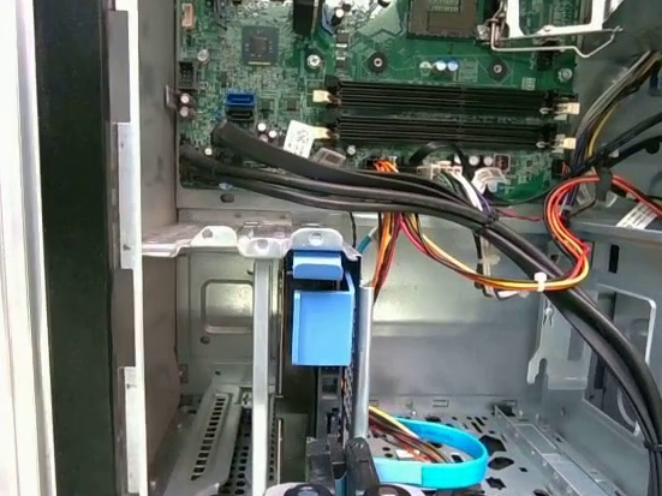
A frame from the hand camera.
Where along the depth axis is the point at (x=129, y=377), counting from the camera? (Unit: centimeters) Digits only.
15.0
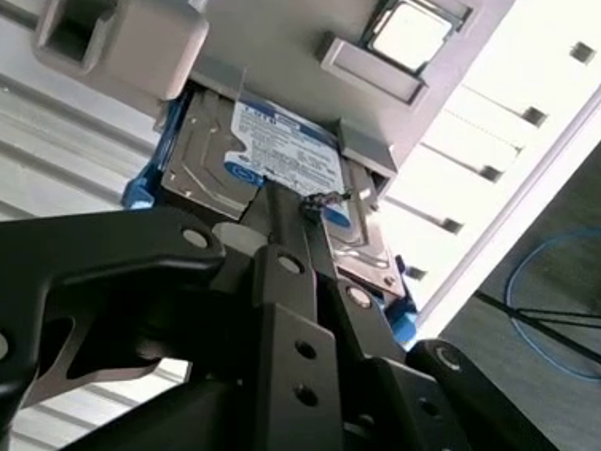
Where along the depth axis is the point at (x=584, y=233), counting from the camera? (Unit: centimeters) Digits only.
136.3
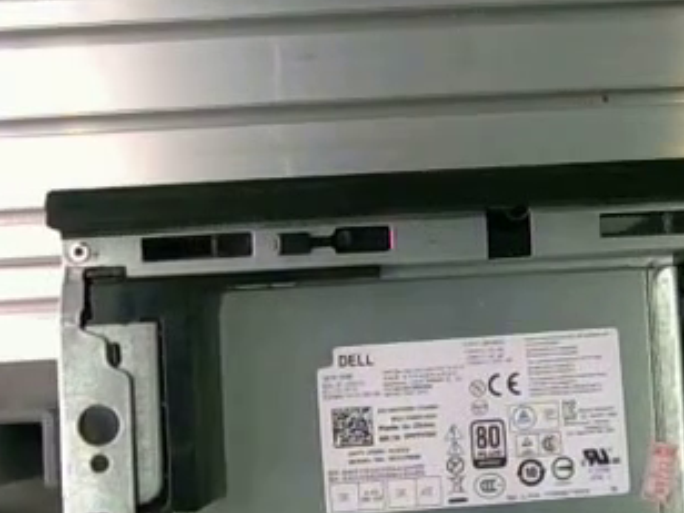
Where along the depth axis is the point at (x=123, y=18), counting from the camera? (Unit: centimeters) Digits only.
40.0
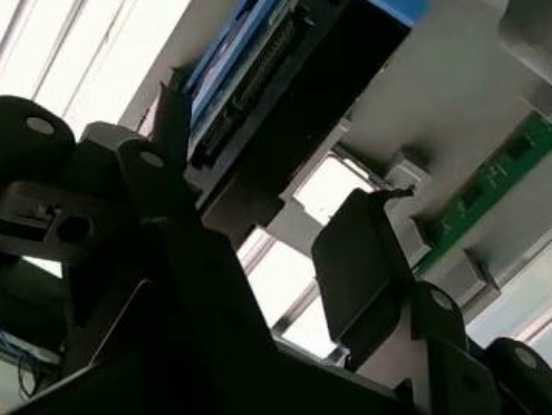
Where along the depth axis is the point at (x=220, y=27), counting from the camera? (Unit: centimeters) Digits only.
26.2
